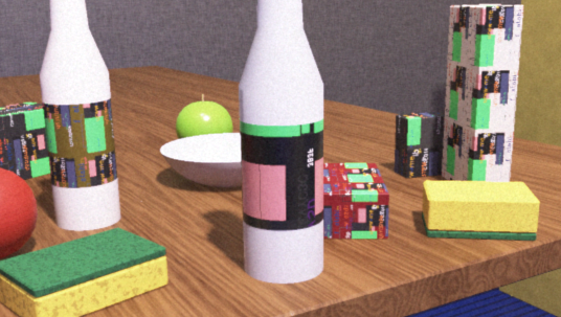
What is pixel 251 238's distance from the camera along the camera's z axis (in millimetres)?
473

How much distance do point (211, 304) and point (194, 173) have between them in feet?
0.882

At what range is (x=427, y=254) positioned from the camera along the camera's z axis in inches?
20.50

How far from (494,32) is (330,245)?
0.261m

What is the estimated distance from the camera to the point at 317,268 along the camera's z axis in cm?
48.2

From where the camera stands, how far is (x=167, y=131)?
3.414 ft

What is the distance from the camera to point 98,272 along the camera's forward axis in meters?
0.424

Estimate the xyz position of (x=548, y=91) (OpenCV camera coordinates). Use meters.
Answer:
(0.803, -0.200, 2.018)

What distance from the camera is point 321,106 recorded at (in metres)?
0.461

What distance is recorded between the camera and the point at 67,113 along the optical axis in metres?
0.562

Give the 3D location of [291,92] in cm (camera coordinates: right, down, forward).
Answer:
(0.7, -4.4, 43.9)

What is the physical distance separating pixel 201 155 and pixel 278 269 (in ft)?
1.145

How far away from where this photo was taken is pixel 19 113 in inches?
29.40

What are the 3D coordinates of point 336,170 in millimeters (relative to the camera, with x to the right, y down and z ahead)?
(53, 11, 623)

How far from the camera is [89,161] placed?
575 millimetres
